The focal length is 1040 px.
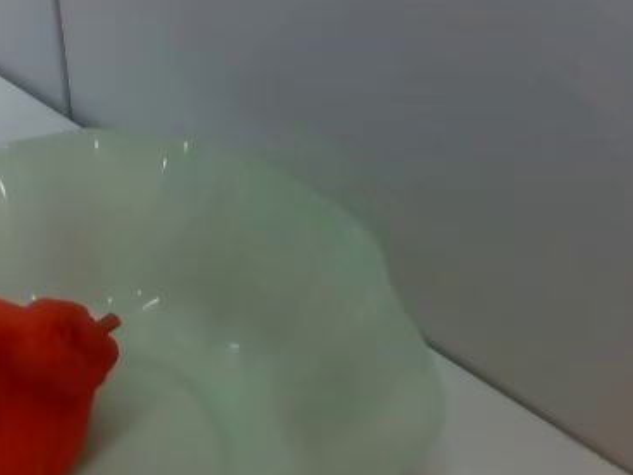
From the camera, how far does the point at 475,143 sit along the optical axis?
32.4cm

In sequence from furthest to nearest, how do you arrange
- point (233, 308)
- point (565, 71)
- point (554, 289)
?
point (233, 308), point (554, 289), point (565, 71)

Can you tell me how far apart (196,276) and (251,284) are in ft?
0.078

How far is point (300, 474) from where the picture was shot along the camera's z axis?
345mm

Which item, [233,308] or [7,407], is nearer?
[7,407]

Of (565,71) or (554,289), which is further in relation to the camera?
(554,289)

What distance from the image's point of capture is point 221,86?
0.389 m

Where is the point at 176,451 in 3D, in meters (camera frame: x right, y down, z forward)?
(-0.047, 0.072, 0.353)

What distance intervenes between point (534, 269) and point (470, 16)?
0.088 meters

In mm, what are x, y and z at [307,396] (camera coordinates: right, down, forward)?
(-3, 54, 357)

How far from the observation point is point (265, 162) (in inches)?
14.69

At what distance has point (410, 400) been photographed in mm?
320

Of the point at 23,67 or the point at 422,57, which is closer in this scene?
the point at 422,57

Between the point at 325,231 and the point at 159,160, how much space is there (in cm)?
7.0

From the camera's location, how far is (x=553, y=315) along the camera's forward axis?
0.346 m

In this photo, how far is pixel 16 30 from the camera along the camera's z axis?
18.16 inches

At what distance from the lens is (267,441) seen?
35.7cm

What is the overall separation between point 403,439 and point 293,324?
67 millimetres

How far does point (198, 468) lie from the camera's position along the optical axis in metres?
0.349

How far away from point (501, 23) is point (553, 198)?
58 mm

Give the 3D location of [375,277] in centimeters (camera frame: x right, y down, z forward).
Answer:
(2.0, 1.3, 34.4)

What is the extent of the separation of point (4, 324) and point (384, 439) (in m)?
0.118

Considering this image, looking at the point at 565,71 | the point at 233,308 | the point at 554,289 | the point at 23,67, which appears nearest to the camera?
the point at 565,71
